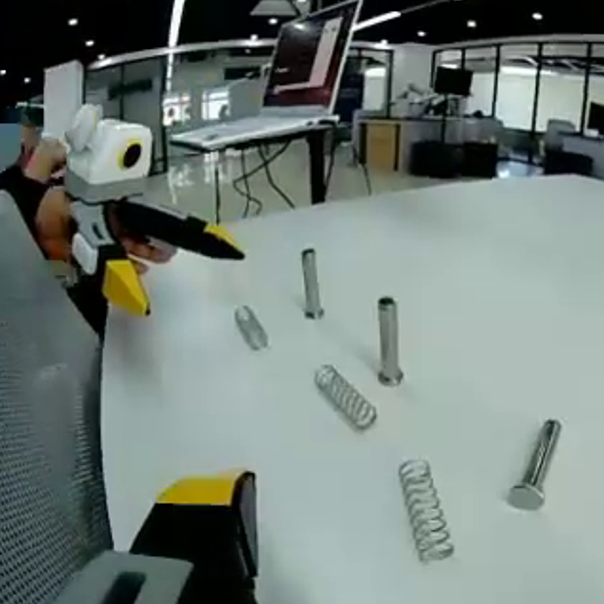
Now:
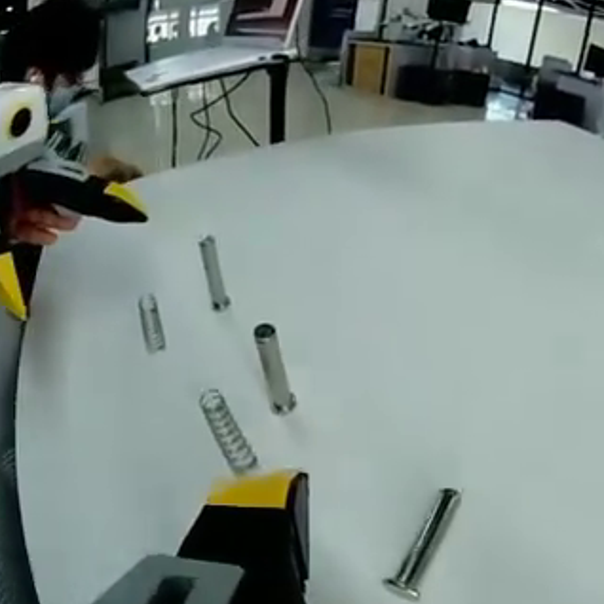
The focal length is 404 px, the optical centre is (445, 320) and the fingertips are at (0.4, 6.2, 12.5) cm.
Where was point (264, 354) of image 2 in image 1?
[384, 323]
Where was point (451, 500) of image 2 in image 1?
[554, 429]
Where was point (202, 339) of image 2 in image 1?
[302, 338]
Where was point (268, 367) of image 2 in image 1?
[385, 339]
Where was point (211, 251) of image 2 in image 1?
[311, 262]
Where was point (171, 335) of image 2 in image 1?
[273, 336]
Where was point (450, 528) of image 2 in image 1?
[555, 449]
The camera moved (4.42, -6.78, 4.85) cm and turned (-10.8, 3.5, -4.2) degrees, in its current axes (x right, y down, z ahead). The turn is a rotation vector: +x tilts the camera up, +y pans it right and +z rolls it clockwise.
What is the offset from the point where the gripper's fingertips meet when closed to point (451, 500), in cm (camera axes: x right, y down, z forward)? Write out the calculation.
In image 1: (554, 429)
Lens distortion: significant, but it mostly cancels in the depth
With the camera's turn undone = (554, 429) rotated by (10.8, -3.5, 4.2) degrees = (520, 356)
Shift in y = 356 - 500 = -144 px
Pixels from centre = 356 - 320 = 36 px
Depth = (focal length * move down - pixels from centre * move ahead) / shift = (404 * (-6.78) - 36 * 4.85) / (-144) = (-2739.12 - 174.6) / (-144) = -2913.72 / (-144) = 20.2 cm
Right of the camera: about 0.3 cm
Down from the camera: about 9.8 cm
Offset = (right, down, depth) - fingertips = (0.3, 9.8, 20.2) - (0.4, 6.2, 12.5) = (-0.1, 3.6, 7.7) cm
Between the fingers? no
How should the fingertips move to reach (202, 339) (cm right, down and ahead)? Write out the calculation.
In image 1: (302, 338)
Lens distortion: significant, but it mostly cancels in the depth
With the camera's turn undone = (302, 338) rotated by (10.8, -3.5, 4.2) degrees = (273, 249)
Shift in y = 249 - 339 = -90 px
Pixels from centre = 249 - 320 = -71 px
Depth = (focal length * move down - pixels from centre * move ahead) / shift = (404 * (-6.78) - (-71) * 4.85) / (-90) = (-2739.12 - (-344.35)) / (-90) = -2394.77 / (-90) = 26.6 cm
Right of the camera: about -18.4 cm
Down from the camera: about 1.4 cm
Offset = (right, down, depth) - fingertips = (-18.4, 1.4, 26.6) - (0.4, 6.2, 12.5) = (-18.8, -4.8, 14.1) cm
Between the fingers? no
